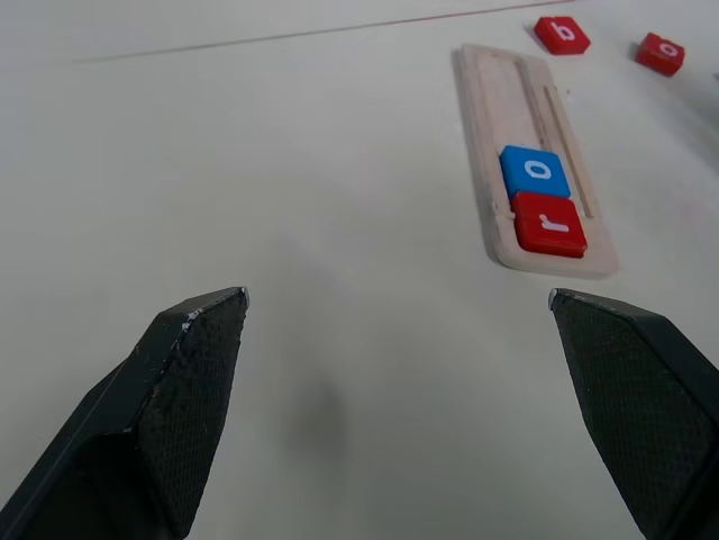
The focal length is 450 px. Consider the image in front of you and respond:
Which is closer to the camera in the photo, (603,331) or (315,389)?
(603,331)

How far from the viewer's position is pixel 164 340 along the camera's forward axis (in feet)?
0.222

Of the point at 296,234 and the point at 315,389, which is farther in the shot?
the point at 296,234

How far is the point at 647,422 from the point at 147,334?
0.079 metres

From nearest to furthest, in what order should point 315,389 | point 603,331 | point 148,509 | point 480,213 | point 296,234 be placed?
point 148,509
point 603,331
point 315,389
point 296,234
point 480,213

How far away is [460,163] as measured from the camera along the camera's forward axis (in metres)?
0.207

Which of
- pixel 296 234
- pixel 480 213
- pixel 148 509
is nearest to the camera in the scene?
pixel 148 509

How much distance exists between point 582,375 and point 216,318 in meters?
0.073

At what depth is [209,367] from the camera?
79mm

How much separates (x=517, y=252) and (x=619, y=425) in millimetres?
119

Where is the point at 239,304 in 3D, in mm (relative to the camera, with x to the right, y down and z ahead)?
(-27, 7, 98)

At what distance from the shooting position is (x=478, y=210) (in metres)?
0.195

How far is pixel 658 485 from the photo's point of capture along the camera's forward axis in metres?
0.065

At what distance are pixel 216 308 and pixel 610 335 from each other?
72mm

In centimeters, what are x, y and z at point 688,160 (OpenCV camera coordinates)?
(18.4, -6.2, 24.6)

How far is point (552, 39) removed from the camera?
27.5 cm

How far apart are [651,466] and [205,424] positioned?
0.236 ft

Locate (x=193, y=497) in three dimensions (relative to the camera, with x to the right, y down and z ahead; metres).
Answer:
(-0.027, 0.037, 0.071)

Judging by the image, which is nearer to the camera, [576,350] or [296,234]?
[576,350]

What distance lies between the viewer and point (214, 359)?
81 millimetres

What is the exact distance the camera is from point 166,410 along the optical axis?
0.206ft

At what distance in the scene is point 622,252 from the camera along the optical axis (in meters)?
0.199

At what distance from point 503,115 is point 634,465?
20.0 cm
